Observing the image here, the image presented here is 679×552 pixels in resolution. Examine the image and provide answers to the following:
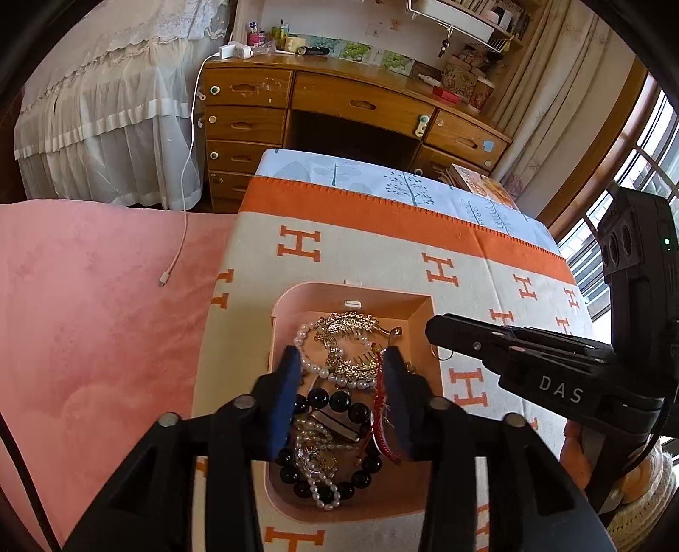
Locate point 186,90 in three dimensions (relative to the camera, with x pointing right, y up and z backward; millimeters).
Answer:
(-570, 742, -639)

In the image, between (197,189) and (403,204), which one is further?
(197,189)

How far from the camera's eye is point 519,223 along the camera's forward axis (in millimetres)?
449

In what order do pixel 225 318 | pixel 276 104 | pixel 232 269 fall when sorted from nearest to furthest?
pixel 225 318, pixel 232 269, pixel 276 104

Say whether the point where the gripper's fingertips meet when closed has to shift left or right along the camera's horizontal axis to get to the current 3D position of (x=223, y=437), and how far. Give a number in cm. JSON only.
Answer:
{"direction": "left", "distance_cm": 3.2}

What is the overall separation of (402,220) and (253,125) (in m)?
0.79

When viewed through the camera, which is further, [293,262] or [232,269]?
[293,262]

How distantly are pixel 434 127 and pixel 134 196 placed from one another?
4.421 feet

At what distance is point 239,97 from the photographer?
0.69 meters

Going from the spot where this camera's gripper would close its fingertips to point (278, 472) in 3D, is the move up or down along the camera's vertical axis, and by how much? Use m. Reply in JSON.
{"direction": "down", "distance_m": 0.101}

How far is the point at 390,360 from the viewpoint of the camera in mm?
105

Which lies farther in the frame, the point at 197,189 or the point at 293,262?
the point at 197,189

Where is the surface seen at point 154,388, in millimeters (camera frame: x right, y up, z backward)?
(-248, -135, -269)

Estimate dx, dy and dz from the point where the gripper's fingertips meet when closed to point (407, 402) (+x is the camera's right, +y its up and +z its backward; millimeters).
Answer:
(23, -3, 51)

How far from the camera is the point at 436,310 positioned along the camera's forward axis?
0.897 feet

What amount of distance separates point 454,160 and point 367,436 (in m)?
1.02

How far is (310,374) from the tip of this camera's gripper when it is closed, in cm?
7.3

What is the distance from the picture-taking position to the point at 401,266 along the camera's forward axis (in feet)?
0.97

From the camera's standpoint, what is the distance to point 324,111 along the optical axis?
760 millimetres

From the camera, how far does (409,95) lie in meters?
0.68

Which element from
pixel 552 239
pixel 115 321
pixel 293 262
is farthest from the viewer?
pixel 552 239

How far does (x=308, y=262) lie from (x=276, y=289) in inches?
1.85

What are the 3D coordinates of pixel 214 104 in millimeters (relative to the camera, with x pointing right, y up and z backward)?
(-450, 672, -700)

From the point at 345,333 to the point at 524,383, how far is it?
161mm

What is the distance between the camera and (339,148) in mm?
1070

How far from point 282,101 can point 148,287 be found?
29.87 inches

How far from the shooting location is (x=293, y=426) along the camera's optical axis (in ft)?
0.57
